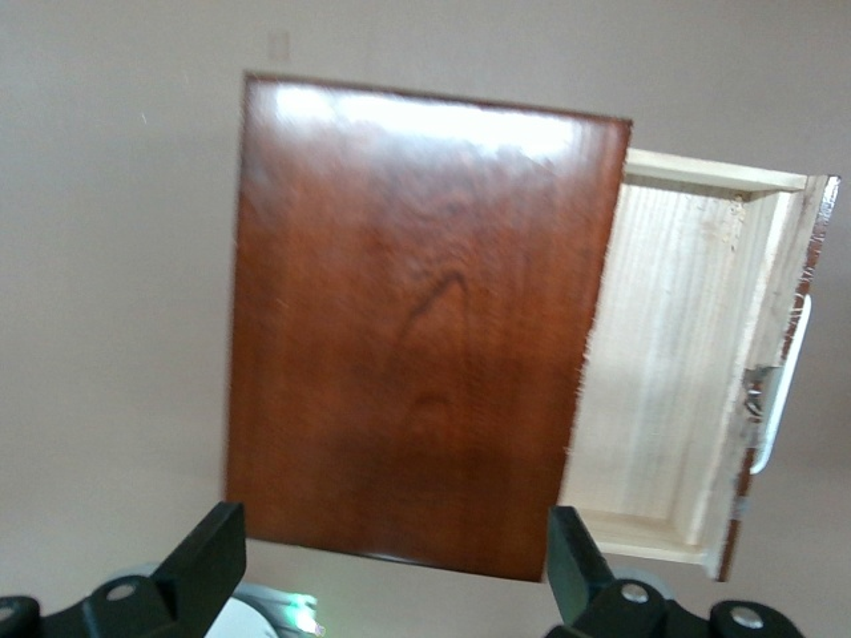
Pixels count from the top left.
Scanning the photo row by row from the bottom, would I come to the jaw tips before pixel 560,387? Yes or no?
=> Yes
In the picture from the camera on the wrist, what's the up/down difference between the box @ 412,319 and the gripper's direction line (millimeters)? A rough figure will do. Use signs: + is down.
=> -49
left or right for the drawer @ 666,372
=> right
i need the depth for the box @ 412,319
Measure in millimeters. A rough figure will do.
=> 355
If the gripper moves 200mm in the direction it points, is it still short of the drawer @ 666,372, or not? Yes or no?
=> Yes
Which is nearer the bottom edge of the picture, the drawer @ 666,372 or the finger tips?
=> The finger tips
